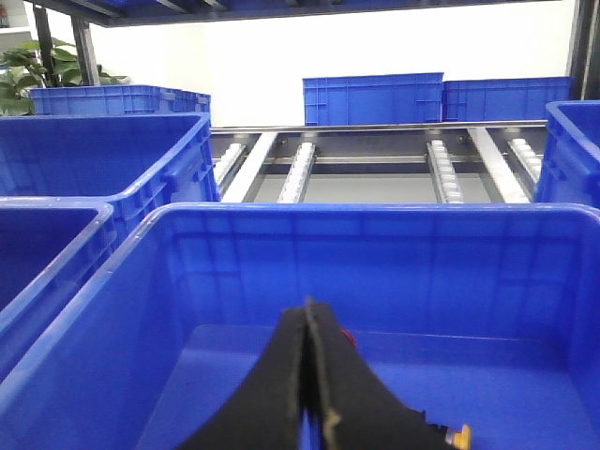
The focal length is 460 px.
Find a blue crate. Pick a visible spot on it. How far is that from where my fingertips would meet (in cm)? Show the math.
Where the fingertips would meet: at (309, 340), depth ≈ 11.7 cm
Blue crate: at (409, 97), depth ≈ 142.9 cm
Ahead = object depth − fingertip depth = 142.9 − 11.7 = 131.2 cm
Right of the fingertips ≈ 34.2 cm
Down from the fingertips ≈ -39.0 cm
Straight-line distance = √(ahead² + right² + down²) = √(131.2² + 34.2² + (-39.0)²) = 141.1 cm
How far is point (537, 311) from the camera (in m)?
0.48
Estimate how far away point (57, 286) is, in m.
0.40
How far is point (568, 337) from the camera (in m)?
0.46
